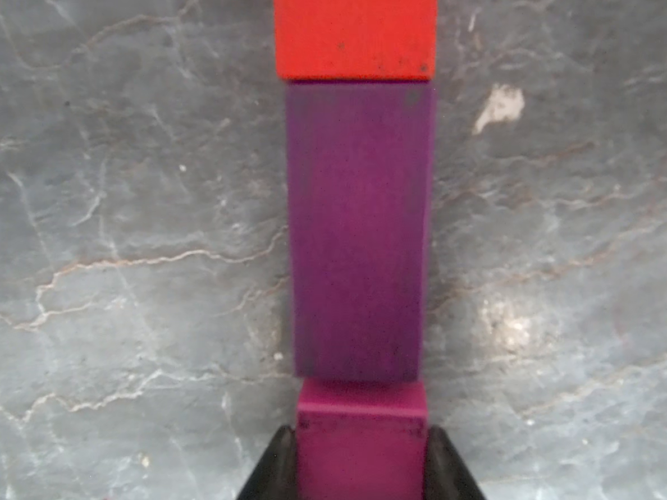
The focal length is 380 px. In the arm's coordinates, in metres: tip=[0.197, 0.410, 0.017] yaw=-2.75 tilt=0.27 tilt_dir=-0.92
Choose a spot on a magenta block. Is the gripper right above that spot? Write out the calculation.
Magenta block: at (360, 424)
Going straight down, the gripper lands at: (371, 442)
Offset right in the picture ≈ -0.002 m
Offset up in the picture ≈ 0.015 m
Picture right, in the arm's axes = (cos(yaw), sin(yaw)) = (cos(-2.75), sin(-2.75)) = (-0.924, -0.382)
Picture up, in the arm's axes = (-sin(yaw), cos(yaw)) = (0.382, -0.924)
Move = offset right × picture right + offset up × picture up = -0.002 × (-0.924, -0.382) + 0.015 × (0.382, -0.924) = (0.008, -0.013) m
New position = tip + move = (0.197, 0.410) + (0.008, -0.013) = (0.205, 0.397) m
Distance to move = √(0.008² + (-0.013)²) = 0.015 m
Lined up (within 0.02 m)? 0.015 < 0.02, so yes
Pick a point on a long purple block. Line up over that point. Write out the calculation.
Long purple block: at (360, 129)
Going straight down, the gripper lands at: (371, 442)
Offset right in the picture ≈ -0.002 m
Offset up in the picture ≈ 0.071 m
Picture right, in the arm's axes = (cos(yaw), sin(yaw)) = (cos(-2.75), sin(-2.75)) = (-0.924, -0.382)
Picture up, in the arm's axes = (-sin(yaw), cos(yaw)) = (0.382, -0.924)
Move = offset right × picture right + offset up × picture up = -0.002 × (-0.924, -0.382) + 0.071 × (0.382, -0.924) = (0.029, -0.065) m
New position = tip + move = (0.197, 0.410) + (0.029, -0.065) = (0.226, 0.345) m
Distance to move = √(0.029² + (-0.065)²) = 0.071 m
Already lined up (within 0.02 m)? 0.071 ≥ 0.02, so no
